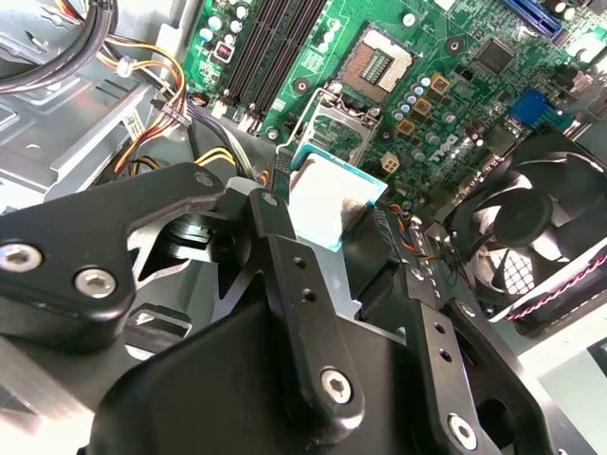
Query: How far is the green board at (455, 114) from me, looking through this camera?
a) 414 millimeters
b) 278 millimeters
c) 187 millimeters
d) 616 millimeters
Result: b) 278 millimeters
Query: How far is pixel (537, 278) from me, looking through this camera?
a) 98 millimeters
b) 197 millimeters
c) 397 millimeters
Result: b) 197 millimeters
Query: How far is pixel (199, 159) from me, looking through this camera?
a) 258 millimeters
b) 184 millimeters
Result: a) 258 millimeters
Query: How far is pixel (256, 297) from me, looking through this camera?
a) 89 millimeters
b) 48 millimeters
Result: a) 89 millimeters
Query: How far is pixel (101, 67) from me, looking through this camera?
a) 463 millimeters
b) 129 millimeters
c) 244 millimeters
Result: c) 244 millimeters
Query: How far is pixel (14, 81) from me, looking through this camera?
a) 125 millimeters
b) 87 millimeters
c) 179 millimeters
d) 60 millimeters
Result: c) 179 millimeters
